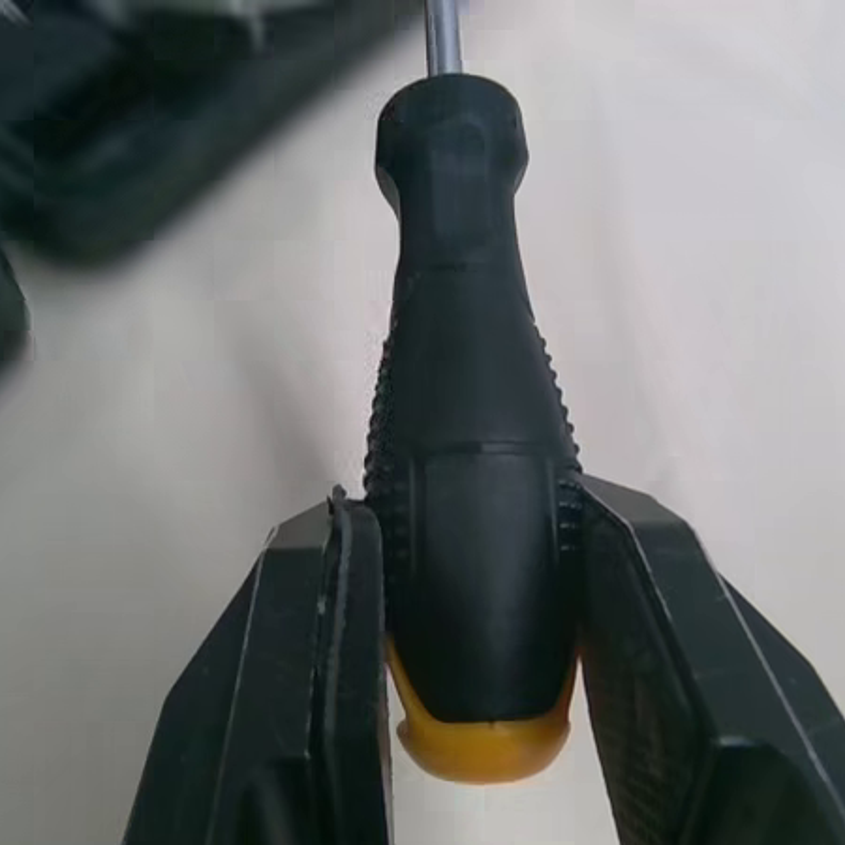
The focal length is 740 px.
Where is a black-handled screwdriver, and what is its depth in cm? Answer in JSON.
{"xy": [472, 464], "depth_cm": 8.3}
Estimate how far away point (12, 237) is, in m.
0.163
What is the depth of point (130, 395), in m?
0.168
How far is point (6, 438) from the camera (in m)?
0.160
